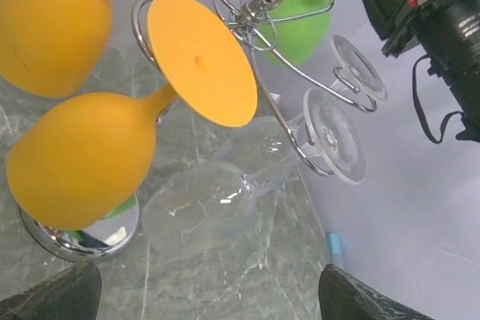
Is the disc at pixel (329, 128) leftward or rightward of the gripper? right
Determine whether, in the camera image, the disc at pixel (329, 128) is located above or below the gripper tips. above
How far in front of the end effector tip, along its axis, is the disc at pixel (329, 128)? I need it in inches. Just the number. 5.5
